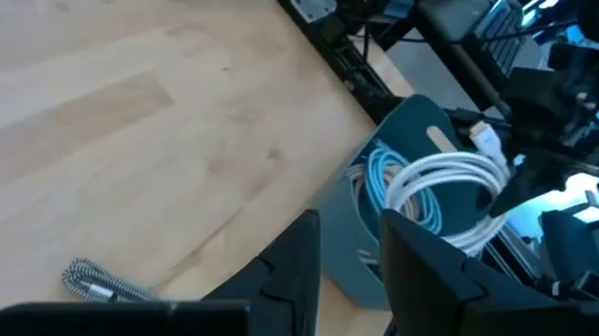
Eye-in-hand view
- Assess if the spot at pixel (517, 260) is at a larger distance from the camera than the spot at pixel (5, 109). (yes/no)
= yes
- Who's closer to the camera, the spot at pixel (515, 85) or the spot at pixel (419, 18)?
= spot at pixel (515, 85)
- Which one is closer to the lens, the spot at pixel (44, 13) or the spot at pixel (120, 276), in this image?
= spot at pixel (120, 276)
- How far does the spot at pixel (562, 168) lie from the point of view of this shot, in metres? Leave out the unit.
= 0.34
